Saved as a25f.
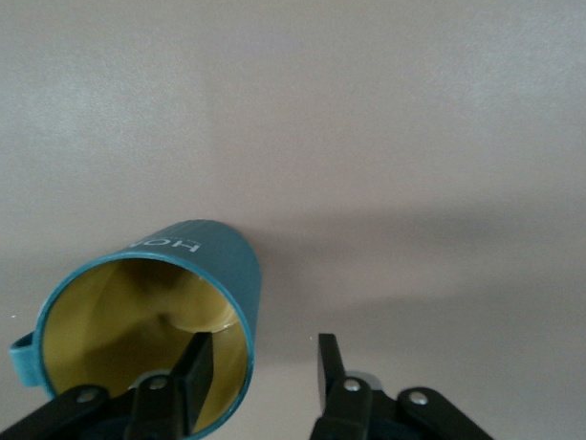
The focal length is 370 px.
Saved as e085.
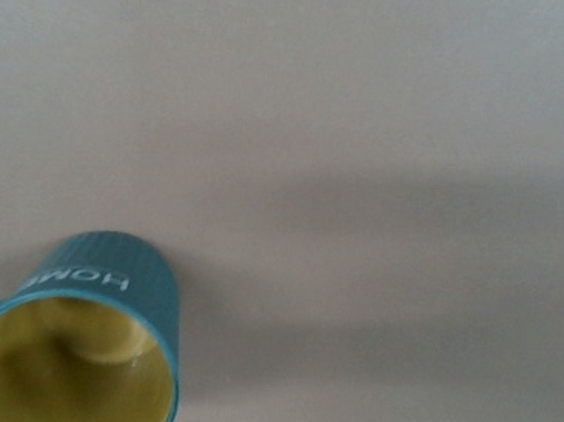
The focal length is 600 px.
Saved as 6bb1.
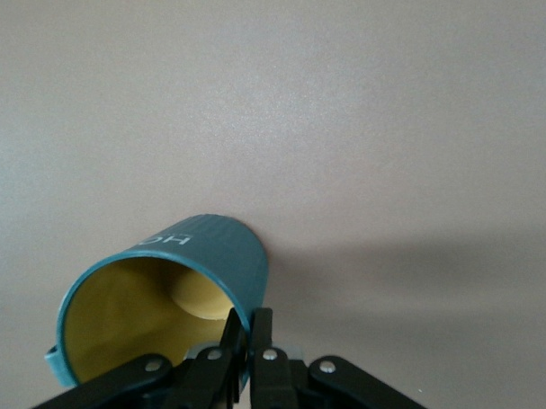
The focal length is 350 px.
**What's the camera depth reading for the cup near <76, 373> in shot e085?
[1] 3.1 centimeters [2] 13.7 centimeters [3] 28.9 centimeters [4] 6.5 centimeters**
[3] 28.9 centimeters

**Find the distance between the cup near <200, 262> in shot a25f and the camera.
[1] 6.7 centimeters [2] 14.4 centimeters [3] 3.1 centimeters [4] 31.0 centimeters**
[2] 14.4 centimeters

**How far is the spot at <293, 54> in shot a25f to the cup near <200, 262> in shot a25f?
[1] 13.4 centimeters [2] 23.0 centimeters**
[1] 13.4 centimeters

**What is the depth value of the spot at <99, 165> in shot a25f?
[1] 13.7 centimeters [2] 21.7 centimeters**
[2] 21.7 centimeters

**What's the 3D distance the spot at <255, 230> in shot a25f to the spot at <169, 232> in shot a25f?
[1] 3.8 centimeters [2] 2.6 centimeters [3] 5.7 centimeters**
[3] 5.7 centimeters

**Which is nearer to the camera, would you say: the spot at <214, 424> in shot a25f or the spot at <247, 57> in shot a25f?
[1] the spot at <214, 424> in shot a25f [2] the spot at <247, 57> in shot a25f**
[1] the spot at <214, 424> in shot a25f

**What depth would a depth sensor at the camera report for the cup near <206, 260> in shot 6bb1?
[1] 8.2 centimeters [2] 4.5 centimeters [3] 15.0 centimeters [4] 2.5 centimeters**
[3] 15.0 centimeters

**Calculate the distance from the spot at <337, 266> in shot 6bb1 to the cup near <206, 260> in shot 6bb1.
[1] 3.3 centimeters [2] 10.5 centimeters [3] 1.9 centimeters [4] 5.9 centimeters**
[2] 10.5 centimeters

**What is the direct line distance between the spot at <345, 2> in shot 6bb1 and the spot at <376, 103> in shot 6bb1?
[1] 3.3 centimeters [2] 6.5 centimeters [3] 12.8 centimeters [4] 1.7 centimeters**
[2] 6.5 centimeters

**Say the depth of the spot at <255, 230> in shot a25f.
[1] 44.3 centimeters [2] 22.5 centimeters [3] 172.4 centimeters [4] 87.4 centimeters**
[2] 22.5 centimeters

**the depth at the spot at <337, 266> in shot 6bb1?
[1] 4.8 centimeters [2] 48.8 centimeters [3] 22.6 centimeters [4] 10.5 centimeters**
[3] 22.6 centimeters

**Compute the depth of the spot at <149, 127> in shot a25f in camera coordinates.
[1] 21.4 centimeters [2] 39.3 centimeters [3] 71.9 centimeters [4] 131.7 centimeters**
[1] 21.4 centimeters

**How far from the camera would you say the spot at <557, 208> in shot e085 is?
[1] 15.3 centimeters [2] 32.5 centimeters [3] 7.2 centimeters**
[2] 32.5 centimeters

